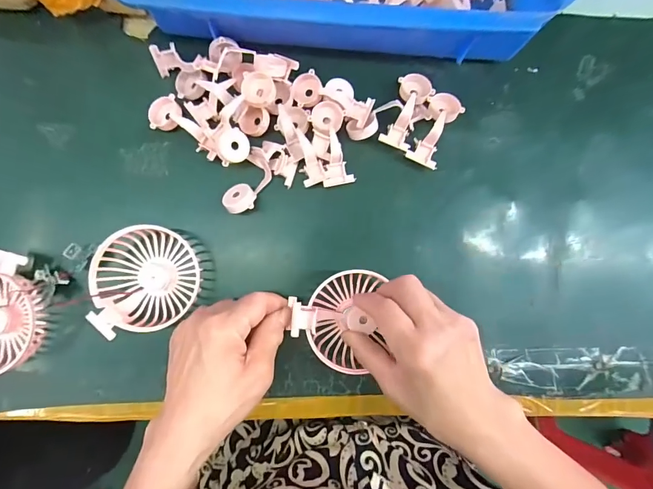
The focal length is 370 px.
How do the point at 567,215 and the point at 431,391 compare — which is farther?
the point at 567,215

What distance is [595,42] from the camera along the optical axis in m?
0.38

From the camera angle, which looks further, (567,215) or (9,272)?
(567,215)

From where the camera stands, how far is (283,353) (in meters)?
0.35

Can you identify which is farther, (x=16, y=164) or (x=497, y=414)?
(x=16, y=164)

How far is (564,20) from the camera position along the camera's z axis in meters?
0.38

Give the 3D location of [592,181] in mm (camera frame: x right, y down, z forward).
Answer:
(257, -61, 363)

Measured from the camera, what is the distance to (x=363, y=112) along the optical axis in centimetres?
35.0

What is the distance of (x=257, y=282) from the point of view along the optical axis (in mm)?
398

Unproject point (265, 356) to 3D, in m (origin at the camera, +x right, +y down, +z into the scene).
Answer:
(-0.047, 0.086, 0.288)

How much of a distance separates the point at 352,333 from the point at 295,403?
0.309 feet

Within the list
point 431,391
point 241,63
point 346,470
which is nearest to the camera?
point 431,391

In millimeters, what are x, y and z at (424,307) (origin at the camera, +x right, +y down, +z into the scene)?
(72, 46, 274)

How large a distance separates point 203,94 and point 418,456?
1.225ft

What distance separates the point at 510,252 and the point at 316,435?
254 mm

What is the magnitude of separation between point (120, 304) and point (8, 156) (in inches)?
7.79

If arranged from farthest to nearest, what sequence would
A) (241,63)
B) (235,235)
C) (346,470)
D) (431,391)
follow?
(235,235) > (241,63) > (346,470) > (431,391)

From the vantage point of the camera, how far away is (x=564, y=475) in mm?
292

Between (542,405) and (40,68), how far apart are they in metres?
0.59

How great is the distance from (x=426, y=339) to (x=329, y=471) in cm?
14.2

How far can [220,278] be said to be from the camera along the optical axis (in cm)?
38.7

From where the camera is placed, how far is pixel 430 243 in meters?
0.38

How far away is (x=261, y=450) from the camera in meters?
0.36
